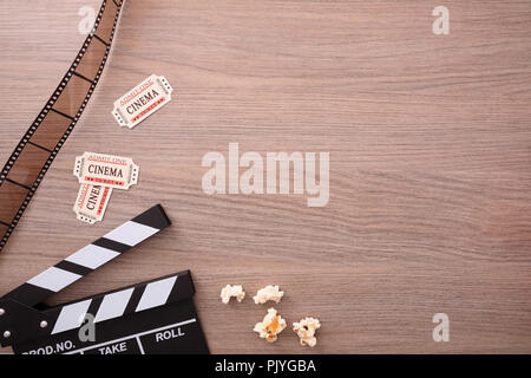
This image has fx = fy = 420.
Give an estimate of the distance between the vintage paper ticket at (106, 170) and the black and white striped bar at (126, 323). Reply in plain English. About 0.150 m apart.
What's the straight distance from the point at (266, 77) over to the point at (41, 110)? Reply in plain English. About 0.214 m.
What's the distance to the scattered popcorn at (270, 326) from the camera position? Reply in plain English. 0.405 m, roughly.
